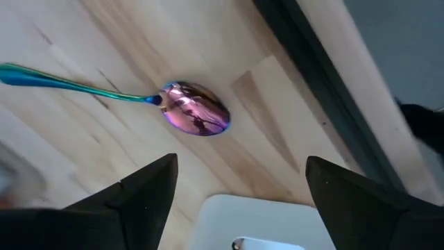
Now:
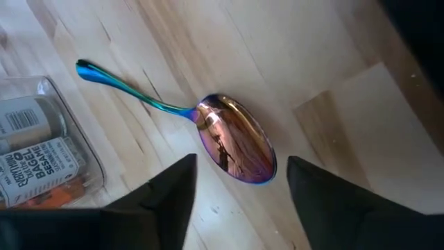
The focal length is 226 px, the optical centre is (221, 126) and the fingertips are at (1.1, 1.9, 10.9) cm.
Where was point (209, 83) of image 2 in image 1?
[167, 74]
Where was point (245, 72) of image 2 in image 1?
[195, 63]
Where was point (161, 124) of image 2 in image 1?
[122, 114]
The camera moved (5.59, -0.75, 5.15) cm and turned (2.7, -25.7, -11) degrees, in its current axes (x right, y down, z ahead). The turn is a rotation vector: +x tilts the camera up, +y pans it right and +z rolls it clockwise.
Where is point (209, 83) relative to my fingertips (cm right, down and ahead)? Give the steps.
In image 1: (167, 74)
Lens distortion: small
Corrected for the turn = (167, 74) rotated by (-2.7, 25.7, 11) degrees = (279, 86)
Parallax in x = 279 - 209 = 70 px
Pixels from centre = 279 - 221 = 58 px
Depth = (focal length * move right - pixels from centre * move ahead) / parallax = (226 * 5.59 - 58 * 5.15) / 70 = (1263.34 - 298.7) / 70 = 964.64 / 70 = 13.8 cm
Right of the camera = (x - centre x) * depth / focal length = (209 - 221) * 13.8 / 226 = -0.7 cm
Down from the camera = (y - centre y) * depth / focal length = (83 - 126) * 13.8 / 226 = -2.6 cm
From the fingertips = (right, down, depth) - fingertips = (-0.7, -2.6, 13.8) - (1.1, 1.9, 10.9) = (-1.8, -4.5, 2.9) cm
Is that point where the fingertips would close? no
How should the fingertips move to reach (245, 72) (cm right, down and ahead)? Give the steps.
In image 1: (195, 63)
Lens distortion: small
Corrected for the turn = (195, 63) rotated by (-2.7, 25.7, 11) degrees = (311, 77)
Parallax in x = 311 - 245 = 66 px
Pixels from centre = 311 - 221 = 90 px
Depth = (focal length * move right - pixels from centre * move ahead) / parallax = (226 * 5.59 - 90 * 5.15) / 66 = (1263.34 - 463.5) / 66 = 799.84 / 66 = 12.1 cm
Right of the camera = (x - centre x) * depth / focal length = (245 - 221) * 12.1 / 226 = 1.3 cm
Down from the camera = (y - centre y) * depth / focal length = (72 - 126) * 12.1 / 226 = -2.9 cm
From the fingertips = (right, down, depth) - fingertips = (1.3, -2.9, 12.1) - (1.1, 1.9, 10.9) = (0.2, -4.8, 1.2) cm
Is that point where the fingertips would close? no
